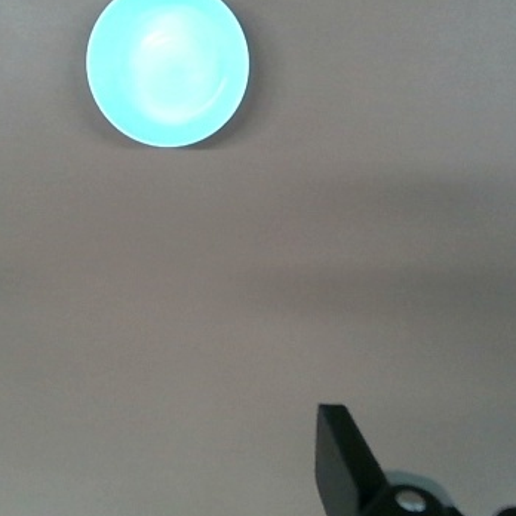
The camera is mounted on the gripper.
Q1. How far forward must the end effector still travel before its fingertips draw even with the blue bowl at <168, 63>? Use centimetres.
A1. 31.3 centimetres forward.

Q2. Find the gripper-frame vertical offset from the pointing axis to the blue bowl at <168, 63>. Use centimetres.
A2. 14.1 centimetres up.

